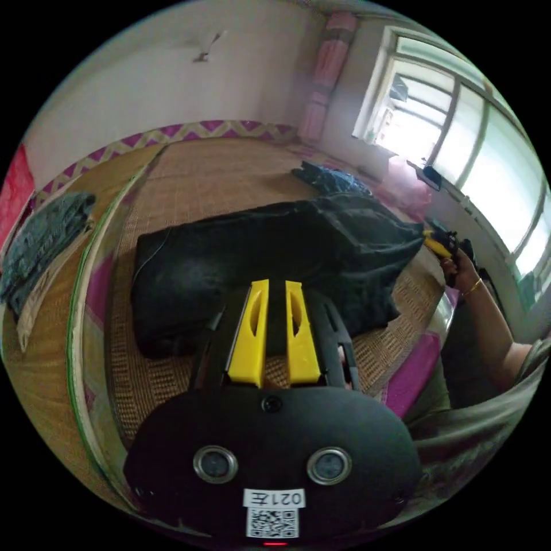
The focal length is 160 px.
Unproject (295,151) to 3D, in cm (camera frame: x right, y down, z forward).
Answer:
(14.9, -121.9, 124.3)

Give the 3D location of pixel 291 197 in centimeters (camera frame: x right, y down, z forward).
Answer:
(4.4, -31.6, 56.2)

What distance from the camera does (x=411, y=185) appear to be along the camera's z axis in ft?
2.50

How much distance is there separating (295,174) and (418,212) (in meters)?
0.90

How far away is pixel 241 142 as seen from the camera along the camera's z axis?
1.22 m

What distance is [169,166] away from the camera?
64.6 centimetres

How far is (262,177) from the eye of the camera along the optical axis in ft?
2.13

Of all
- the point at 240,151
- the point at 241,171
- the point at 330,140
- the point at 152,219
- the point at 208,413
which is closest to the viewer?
the point at 208,413

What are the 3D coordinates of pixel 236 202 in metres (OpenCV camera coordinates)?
(-0.136, -0.253, 0.475)

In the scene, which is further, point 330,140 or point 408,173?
point 330,140

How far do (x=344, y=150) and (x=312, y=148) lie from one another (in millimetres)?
399

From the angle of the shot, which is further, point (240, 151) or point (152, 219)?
point (240, 151)

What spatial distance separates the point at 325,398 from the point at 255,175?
81.7 cm

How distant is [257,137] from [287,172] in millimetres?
1552

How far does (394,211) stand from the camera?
793 millimetres

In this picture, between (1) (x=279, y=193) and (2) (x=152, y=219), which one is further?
(1) (x=279, y=193)

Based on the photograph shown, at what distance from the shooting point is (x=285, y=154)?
1.09 meters

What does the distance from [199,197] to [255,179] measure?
0.918ft

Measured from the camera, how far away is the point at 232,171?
0.66 meters

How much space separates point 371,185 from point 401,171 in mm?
311

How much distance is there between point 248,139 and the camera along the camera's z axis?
138.9cm

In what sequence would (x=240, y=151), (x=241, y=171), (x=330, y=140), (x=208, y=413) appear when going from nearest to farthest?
(x=208, y=413)
(x=241, y=171)
(x=240, y=151)
(x=330, y=140)

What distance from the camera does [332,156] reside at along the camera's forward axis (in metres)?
1.47
